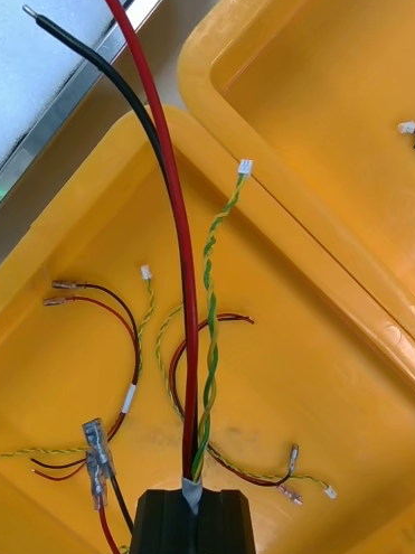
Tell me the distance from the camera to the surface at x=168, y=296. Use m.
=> 0.291
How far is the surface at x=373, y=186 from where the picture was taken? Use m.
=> 0.272
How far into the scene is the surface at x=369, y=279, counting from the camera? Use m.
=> 0.221
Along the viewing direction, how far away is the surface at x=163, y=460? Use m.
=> 0.320
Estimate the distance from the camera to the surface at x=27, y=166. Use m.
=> 0.244
